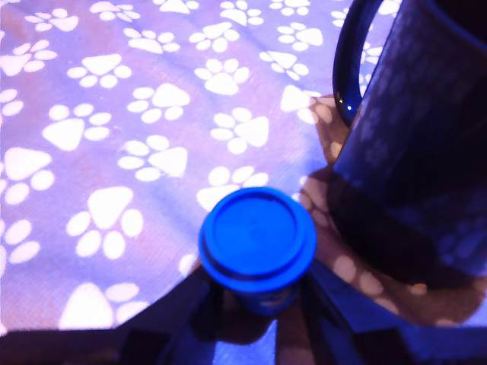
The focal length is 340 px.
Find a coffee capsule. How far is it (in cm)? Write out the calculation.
Position in the image: (257, 238)
Edges: (224, 286), (298, 203)
Size in the image = √((298 − 224)² + (286 − 203)²) = 111 px
True size ≈ 3.1 cm
Distance = focal length × true size ÷ size in the image = 340 × 3.1 ÷ 111 = 9.5 cm
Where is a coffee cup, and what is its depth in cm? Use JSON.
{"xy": [426, 152], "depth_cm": 9.8}
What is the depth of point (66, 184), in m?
0.156
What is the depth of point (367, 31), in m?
0.162
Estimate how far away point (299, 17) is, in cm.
25.6
